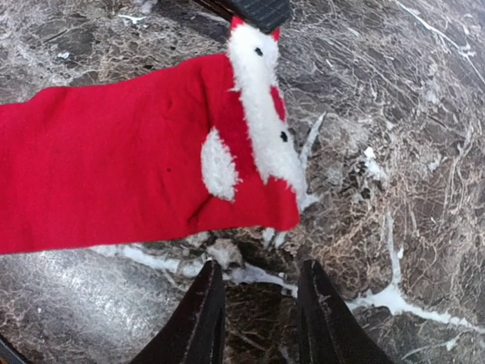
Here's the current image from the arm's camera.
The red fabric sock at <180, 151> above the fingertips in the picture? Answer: yes
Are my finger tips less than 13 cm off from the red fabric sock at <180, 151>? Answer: yes
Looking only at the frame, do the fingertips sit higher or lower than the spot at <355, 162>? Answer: lower
